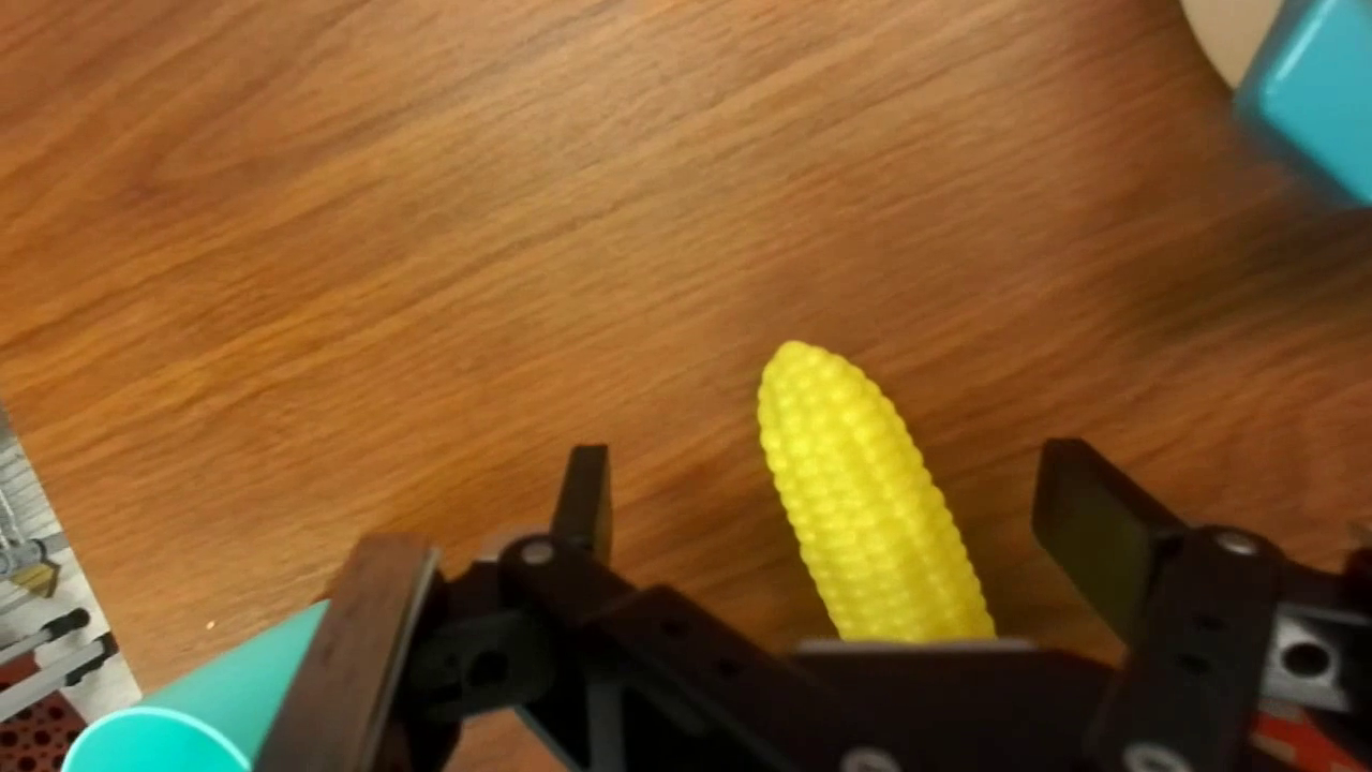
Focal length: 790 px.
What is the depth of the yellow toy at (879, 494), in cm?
16.4
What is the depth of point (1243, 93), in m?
0.120
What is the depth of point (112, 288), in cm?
21.9
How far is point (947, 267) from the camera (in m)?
0.183
